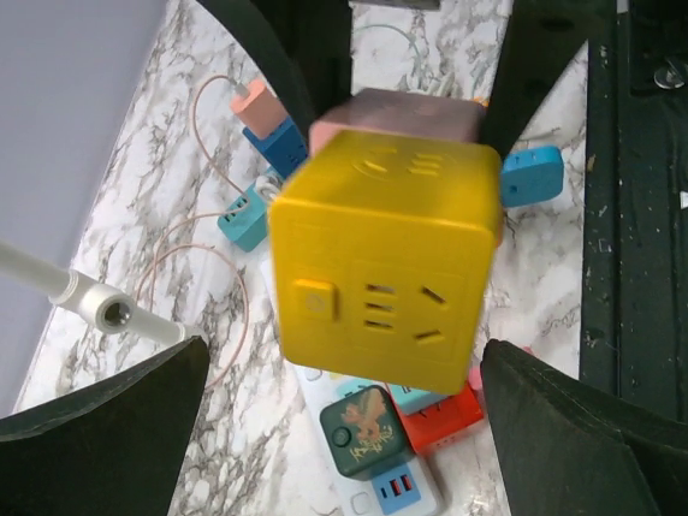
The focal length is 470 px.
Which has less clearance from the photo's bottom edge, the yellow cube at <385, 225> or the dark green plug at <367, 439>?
the dark green plug
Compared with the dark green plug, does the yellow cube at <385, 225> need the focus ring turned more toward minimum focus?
yes
